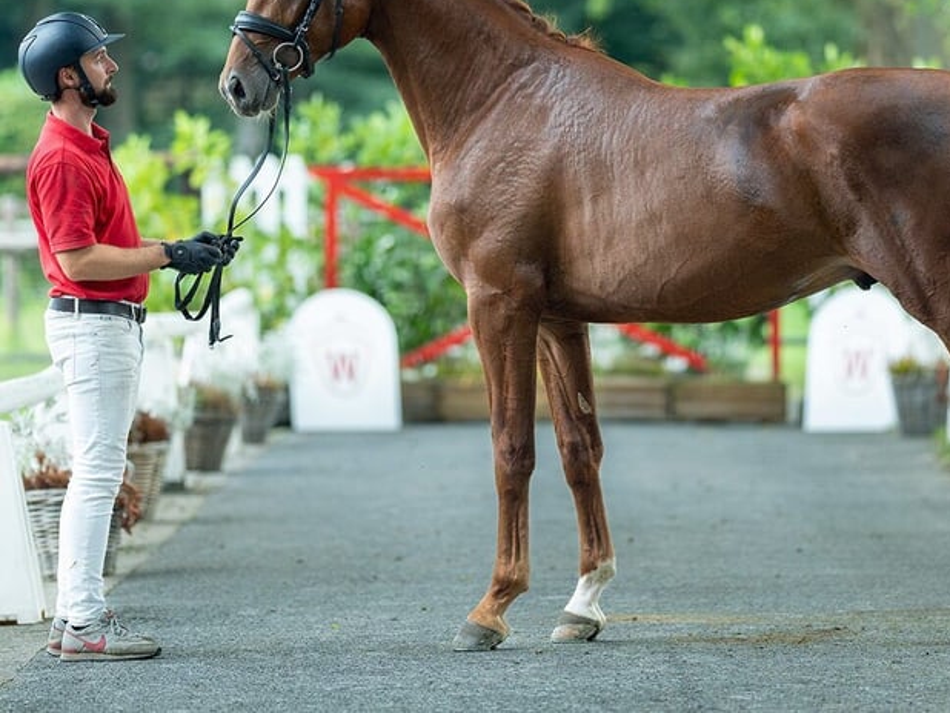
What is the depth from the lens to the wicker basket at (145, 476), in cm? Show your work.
Edge pixels: (148, 442), (147, 520)
Physical size across the view ≈ 37.9 cm
Size in the image = √((148 - 147)² + (520 - 442)²) = 78 px
Focal length ≈ 3750 px
Distance from the camera = focal length · physical size / size in the image = 3750 · 37.9 / 78 = 1822.1 cm
